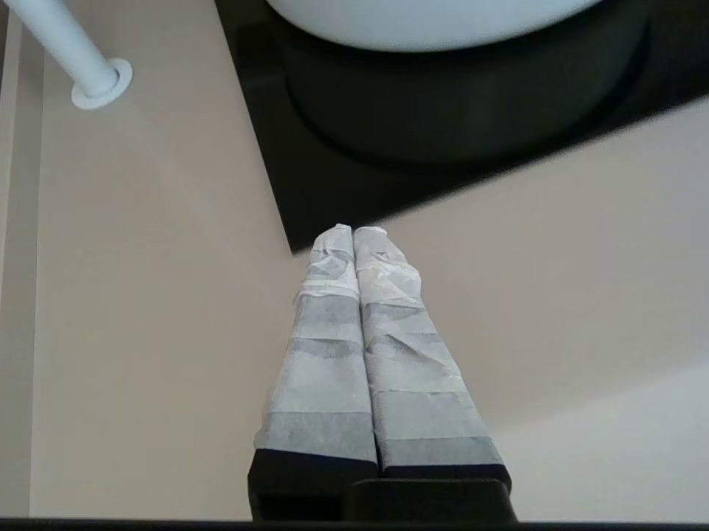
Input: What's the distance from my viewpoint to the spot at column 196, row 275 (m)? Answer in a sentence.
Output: The spot at column 196, row 275 appears at a camera distance of 0.287 m.
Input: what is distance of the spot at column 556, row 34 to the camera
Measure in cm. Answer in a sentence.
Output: The distance from the camera to the spot at column 556, row 34 is 32.1 cm.
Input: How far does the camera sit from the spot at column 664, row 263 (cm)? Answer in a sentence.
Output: From the lens, the spot at column 664, row 263 is about 24.9 cm away.
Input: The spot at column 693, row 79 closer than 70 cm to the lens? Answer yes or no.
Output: Yes.
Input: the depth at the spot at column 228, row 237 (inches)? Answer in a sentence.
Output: The z-distance from the camera to the spot at column 228, row 237 is 11.6 in.
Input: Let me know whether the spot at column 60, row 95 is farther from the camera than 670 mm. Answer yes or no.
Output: No.
